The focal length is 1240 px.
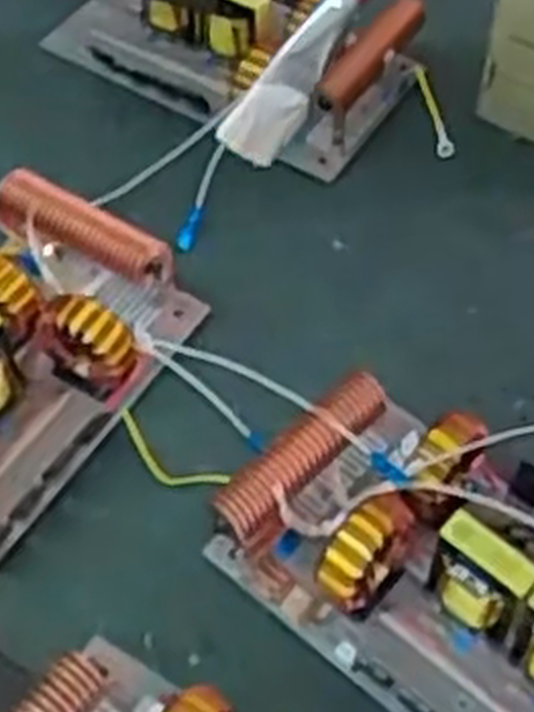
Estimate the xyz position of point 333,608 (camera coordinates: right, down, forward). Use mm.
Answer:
(31, 113, 578)

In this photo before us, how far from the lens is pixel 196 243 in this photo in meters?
0.712

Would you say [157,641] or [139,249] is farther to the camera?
[139,249]

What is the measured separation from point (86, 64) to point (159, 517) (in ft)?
1.150

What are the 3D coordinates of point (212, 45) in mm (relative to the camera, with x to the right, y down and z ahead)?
(-36, -206, 808)

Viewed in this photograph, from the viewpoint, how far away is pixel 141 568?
0.602 m

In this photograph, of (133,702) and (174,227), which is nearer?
(133,702)

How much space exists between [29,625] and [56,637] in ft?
0.044

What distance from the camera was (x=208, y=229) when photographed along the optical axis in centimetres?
71.9

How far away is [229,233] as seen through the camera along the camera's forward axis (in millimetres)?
719

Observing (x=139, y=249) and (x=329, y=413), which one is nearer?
(x=329, y=413)

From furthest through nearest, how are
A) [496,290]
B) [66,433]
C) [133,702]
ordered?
[496,290] → [66,433] → [133,702]

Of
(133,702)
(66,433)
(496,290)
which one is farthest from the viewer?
(496,290)

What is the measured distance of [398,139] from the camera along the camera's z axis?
2.560 feet

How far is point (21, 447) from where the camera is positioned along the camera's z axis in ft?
2.070

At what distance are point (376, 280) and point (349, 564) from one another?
0.695 feet

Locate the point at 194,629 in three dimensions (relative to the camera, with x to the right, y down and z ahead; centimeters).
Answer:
(-3.2, 12.1, 58.0)

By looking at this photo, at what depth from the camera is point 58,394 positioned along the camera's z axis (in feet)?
2.147

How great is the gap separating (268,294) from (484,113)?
0.210 meters

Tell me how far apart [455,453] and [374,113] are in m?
0.290

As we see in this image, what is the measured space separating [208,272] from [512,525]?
237 mm

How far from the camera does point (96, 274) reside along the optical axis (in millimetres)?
685

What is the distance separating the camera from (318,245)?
726 mm
